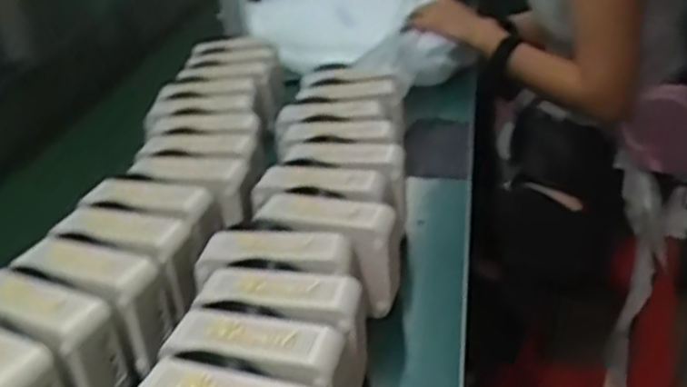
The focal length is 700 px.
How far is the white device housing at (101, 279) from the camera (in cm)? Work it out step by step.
Edge pixels: (26, 250), (156, 359)
True size ≈ 14.6 cm
Size in the image = sqrt((156 - 26)^2 + (359 - 250)^2) = 170 px
Depth = focal length * true size / size in the image = 700 * 14.6 / 170 = 60.1 cm
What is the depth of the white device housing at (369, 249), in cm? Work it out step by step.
Edge pixels: (265, 202), (392, 306)
True size ≈ 15.2 cm
Size in the image = sqrt((392 - 265)^2 + (306 - 202)^2) = 164 px
Depth = focal length * true size / size in the image = 700 * 15.2 / 164 = 64.9 cm
